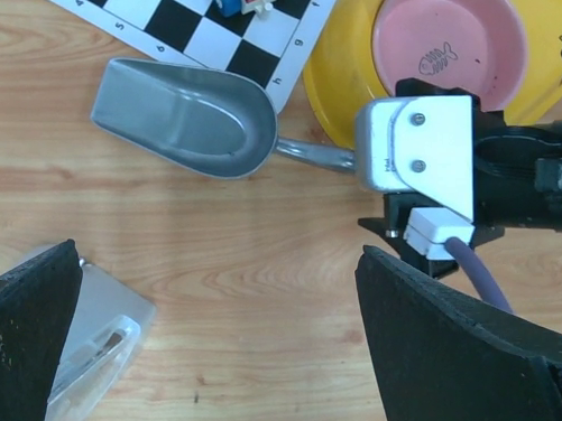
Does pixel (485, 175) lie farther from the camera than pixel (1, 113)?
No
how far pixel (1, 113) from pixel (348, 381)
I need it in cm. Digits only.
35.6
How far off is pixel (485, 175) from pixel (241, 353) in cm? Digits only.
23.3
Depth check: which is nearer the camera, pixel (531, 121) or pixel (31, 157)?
pixel (31, 157)
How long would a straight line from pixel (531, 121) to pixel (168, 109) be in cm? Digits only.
31.7
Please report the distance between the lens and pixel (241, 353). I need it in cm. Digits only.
39.6
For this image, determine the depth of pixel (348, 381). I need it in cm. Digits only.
41.6
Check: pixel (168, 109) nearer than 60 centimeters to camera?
Yes
